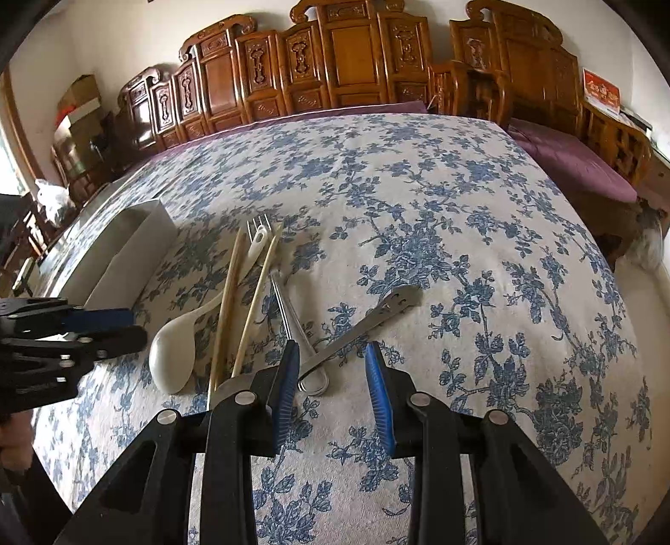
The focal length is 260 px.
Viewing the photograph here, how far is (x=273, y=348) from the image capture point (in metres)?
0.173

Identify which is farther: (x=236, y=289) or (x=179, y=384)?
(x=236, y=289)

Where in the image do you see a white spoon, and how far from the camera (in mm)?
(176, 351), 156 mm

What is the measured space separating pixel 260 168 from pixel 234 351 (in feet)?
1.012

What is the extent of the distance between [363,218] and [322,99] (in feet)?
3.556

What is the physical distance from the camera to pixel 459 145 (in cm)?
35.7

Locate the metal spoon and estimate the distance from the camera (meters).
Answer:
(355, 334), 0.171 meters

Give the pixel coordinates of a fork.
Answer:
[259,223]

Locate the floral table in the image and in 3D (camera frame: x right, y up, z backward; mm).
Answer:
(462, 253), at (108, 17, -204)

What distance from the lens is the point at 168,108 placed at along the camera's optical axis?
113.9 centimetres

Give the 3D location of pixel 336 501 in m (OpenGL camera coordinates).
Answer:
(0.001, -0.122, -0.101)

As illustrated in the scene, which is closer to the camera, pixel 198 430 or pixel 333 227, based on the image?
pixel 198 430

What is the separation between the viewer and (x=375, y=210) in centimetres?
25.9

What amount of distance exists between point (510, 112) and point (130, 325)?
0.812 metres

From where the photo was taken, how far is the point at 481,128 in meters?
0.420

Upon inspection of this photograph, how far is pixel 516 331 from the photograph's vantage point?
14.9 cm

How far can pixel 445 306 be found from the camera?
17.4 cm

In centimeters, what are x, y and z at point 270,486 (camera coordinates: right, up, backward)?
(-3.7, -12.1, -10.9)

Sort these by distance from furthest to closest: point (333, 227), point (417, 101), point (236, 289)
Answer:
point (417, 101)
point (333, 227)
point (236, 289)

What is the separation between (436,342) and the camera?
157 mm

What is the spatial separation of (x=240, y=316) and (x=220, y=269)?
0.066 meters
